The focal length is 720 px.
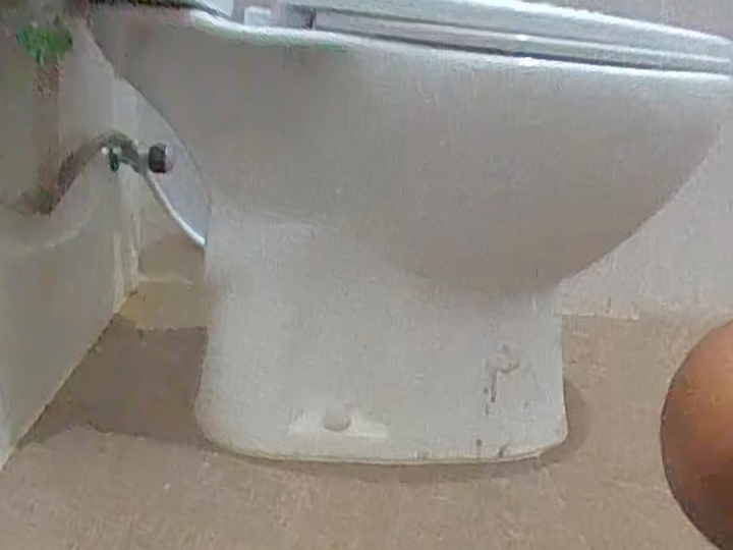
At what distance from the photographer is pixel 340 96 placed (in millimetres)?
625

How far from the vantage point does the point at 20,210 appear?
85.3cm

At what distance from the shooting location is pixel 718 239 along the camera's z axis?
30.53 inches

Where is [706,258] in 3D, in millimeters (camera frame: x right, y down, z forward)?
(370, -18, 788)

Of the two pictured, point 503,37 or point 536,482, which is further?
point 536,482

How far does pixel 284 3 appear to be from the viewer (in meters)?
0.584

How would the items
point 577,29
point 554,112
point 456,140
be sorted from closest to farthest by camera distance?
point 577,29
point 554,112
point 456,140

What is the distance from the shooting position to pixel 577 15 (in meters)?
0.556

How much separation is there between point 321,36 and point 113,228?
53.1 centimetres

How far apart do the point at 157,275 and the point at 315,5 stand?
623mm

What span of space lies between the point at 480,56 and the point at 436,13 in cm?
4.5

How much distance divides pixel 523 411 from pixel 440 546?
188mm

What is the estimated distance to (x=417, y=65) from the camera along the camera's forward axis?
1.871 ft

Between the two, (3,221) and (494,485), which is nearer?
(494,485)

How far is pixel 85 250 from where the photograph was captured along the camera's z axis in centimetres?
94.3

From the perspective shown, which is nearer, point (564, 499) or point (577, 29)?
point (577, 29)

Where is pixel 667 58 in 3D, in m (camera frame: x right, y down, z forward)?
(0.237, -0.170, 0.568)

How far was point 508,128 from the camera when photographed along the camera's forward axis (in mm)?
637

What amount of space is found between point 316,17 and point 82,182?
1.601 ft

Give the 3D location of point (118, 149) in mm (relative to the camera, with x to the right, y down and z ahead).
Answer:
(-326, -165, 949)

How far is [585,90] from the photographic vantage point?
0.575 metres

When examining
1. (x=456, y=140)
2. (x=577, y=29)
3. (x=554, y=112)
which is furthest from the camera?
(x=456, y=140)

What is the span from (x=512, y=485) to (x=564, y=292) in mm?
213
